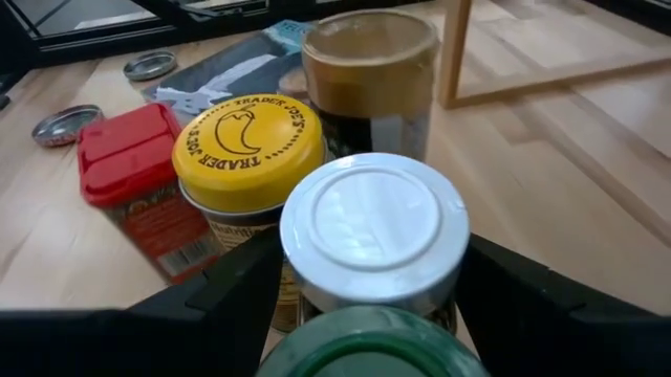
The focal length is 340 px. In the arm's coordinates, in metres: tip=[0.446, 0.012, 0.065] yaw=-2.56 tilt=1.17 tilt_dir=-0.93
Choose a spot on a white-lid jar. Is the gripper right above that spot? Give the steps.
White-lid jar: at (356, 209)
Going straight down, the gripper lands at: (367, 245)
Gap right in the image ≈ -0.001 m
Gap up in the image ≈ -0.011 m, ignoring height (the point only appears above the landing spot because of the viewpoint)
Image right, in the arm's axes = (cos(yaw), sin(yaw)) = (cos(-2.56), sin(-2.56)) = (-0.836, -0.549)
Image up, in the arm's axes = (-sin(yaw), cos(yaw)) = (0.549, -0.836)
Move = gap right * image right + gap up * image up = -0.001 * (-0.836, -0.549) + (-0.011) * (0.549, -0.836) = (-0.005, 0.010) m
Goal = tip + move = (0.446, 0.012) + (-0.005, 0.010) = (0.441, 0.022) m
Length of the move = sqrt((-0.005)^2 + 0.010^2) = 0.011 m
Lined up (within 0.02 m)? 0.011 < 0.02, so yes
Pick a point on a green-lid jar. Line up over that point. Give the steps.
Green-lid jar: at (366, 355)
Going straight down, the gripper lands at: (367, 245)
Gap right in the image ≈ -0.001 m
Gap up in the image ≈ -0.044 m
Image right, in the arm's axes = (cos(yaw), sin(yaw)) = (cos(-2.56), sin(-2.56)) = (-0.836, -0.549)
Image up, in the arm's axes = (-sin(yaw), cos(yaw)) = (0.549, -0.836)
Move = gap right * image right + gap up * image up = -0.001 * (-0.836, -0.549) + (-0.044) * (0.549, -0.836) = (-0.023, 0.037) m
Goal = tip + move = (0.446, 0.012) + (-0.023, 0.037) = (0.423, 0.049) m
Length of the move = sqrt((-0.023)^2 + 0.037^2) = 0.044 m
Lined up already (within 0.02 m)? 0.044 >= 0.02, so no
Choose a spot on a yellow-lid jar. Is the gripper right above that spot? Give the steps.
Yellow-lid jar: at (249, 147)
Going straight down, the gripper lands at: (367, 245)
Gap right in the image ≈ -0.036 m
Gap up in the image ≈ 0.025 m
Image right, in the arm's axes = (cos(yaw), sin(yaw)) = (cos(-2.56), sin(-2.56)) = (-0.836, -0.549)
Image up, in the arm's axes = (-sin(yaw), cos(yaw)) = (0.549, -0.836)
Move = gap right * image right + gap up * image up = -0.036 * (-0.836, -0.549) + 0.025 * (0.549, -0.836) = (0.044, -0.001) m
Goal = tip + move = (0.446, 0.012) + (0.044, -0.001) = (0.490, 0.011) m
Length of the move = sqrt(0.044^2 + (-0.001)^2) = 0.044 m
Lined up (within 0.02 m)? 0.044 >= 0.02, so no
